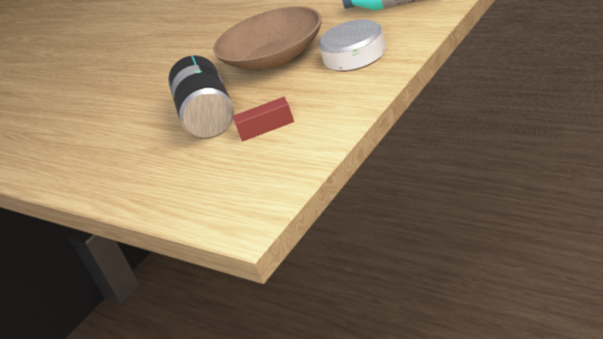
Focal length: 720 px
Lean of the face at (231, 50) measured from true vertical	51 degrees
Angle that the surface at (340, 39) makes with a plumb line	90 degrees
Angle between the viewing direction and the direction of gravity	57 degrees
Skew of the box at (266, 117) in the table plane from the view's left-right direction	13 degrees
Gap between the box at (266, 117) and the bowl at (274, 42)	9.4 cm
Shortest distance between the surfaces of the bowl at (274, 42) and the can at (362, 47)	0.9 cm
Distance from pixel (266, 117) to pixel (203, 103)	7.7 cm
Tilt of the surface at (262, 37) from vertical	57 degrees
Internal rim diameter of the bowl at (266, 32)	14.9 cm
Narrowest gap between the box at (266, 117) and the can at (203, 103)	1.0 cm
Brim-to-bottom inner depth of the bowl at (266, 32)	3.3 cm
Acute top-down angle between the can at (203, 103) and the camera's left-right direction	74 degrees
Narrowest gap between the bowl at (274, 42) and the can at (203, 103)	1.4 cm
